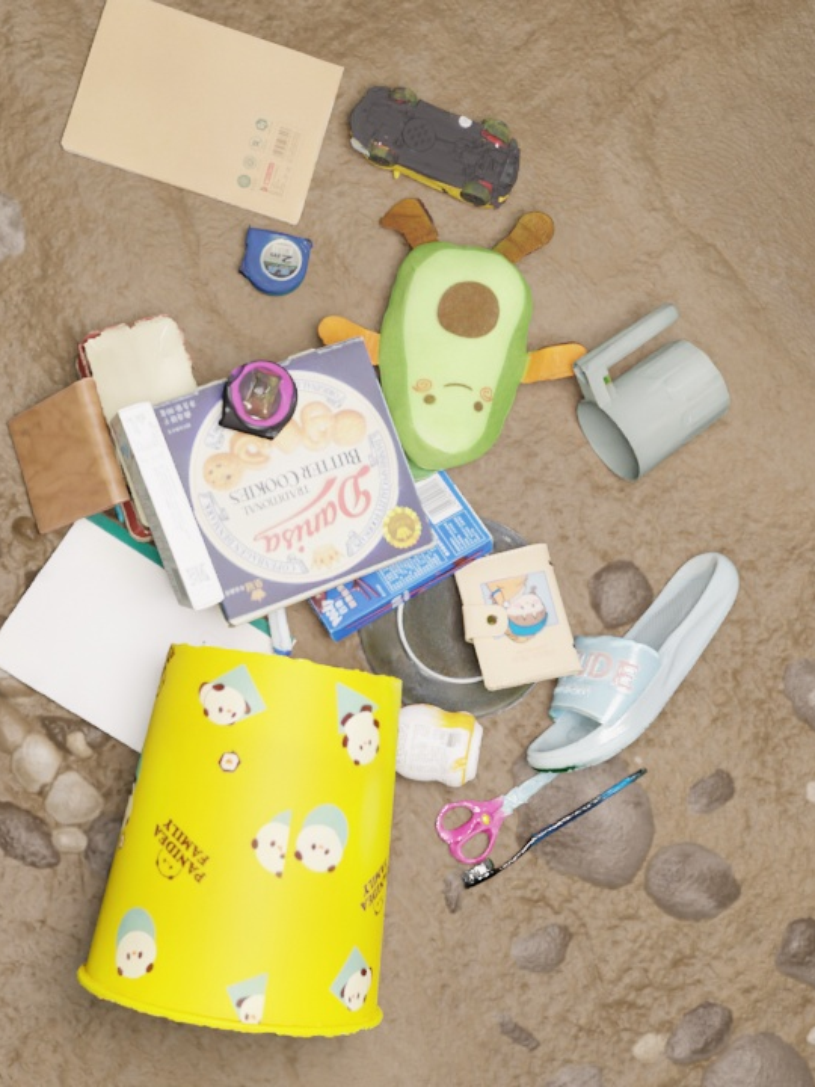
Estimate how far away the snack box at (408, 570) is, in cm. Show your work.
Edges: (310, 603), (471, 506)
Physical span ≈ 15.7 cm
Span in the image = √((471 - 310)² + (603 - 506)²) = 188 px
Focal length ≈ 1380 px
Depth = focal length · physical span / span in the image = 1380 · 15.7 / 188 = 115.2 cm
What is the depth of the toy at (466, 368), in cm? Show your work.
Edges: (368, 353), (552, 220)
Physical span ≈ 19.0 cm
Span in the image = √((552 - 368)² + (353 - 220)²) = 227 px
Depth = focal length · physical span / span in the image = 1380 · 19.0 / 227 = 115.5 cm
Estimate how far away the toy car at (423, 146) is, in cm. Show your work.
Edges: (349, 112), (517, 176)
Physical span ≈ 15.5 cm
Span in the image = √((517 - 349)² + (176 - 112)²) = 180 px
Depth = focal length · physical span / span in the image = 1380 · 15.5 / 180 = 118.8 cm
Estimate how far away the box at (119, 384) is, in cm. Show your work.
Edges: (91, 332), (148, 537)
Physical span ≈ 17.2 cm
Span in the image = √((148 - 91)² + (537 - 332)²) = 213 px
Depth = focal length · physical span / span in the image = 1380 · 17.2 / 213 = 111.4 cm
